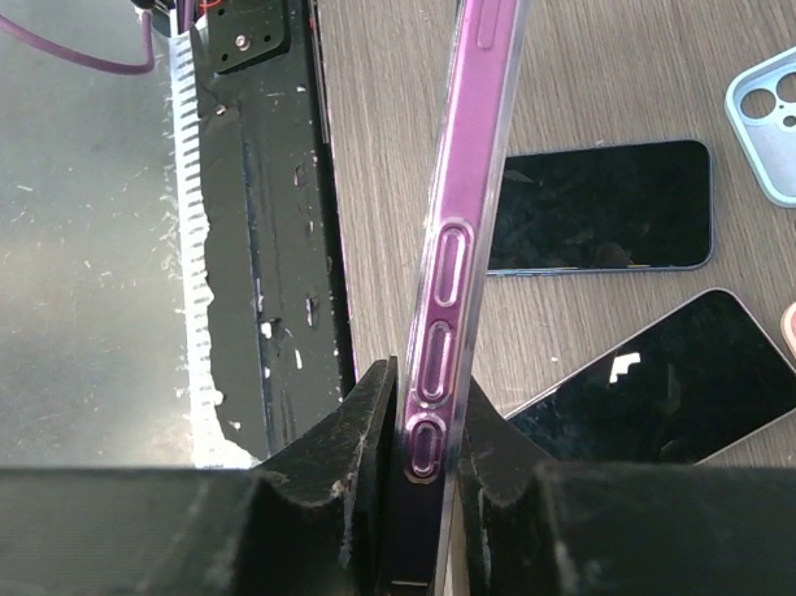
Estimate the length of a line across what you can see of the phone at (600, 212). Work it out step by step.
True size ≈ 7.0 cm
Edge pixels: (598, 147), (602, 270)
Apparent size = sqrt((602 - 598)^2 + (270 - 147)^2) = 123 px
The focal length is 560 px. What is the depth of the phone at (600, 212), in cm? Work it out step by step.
Distance = focal length * true size / apparent size = 560 * 7.0 / 123 = 31.9 cm
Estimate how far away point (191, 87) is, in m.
0.448
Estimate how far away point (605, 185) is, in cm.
31.1
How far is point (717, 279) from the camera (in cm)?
29.1
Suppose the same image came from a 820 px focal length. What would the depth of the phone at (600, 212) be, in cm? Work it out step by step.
Distance = focal length * true size / apparent size = 820 * 7.0 / 123 = 46.7 cm
